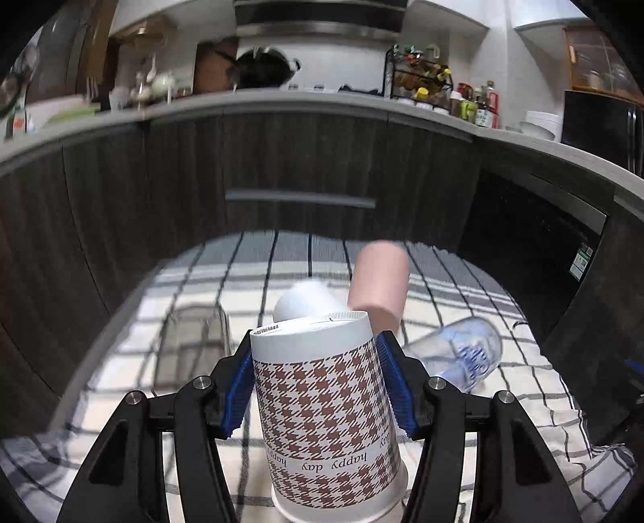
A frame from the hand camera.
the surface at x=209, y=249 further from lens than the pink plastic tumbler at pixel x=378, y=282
yes

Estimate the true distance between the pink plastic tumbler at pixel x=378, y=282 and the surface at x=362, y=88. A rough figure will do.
1.35 meters

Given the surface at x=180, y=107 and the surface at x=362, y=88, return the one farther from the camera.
the surface at x=362, y=88

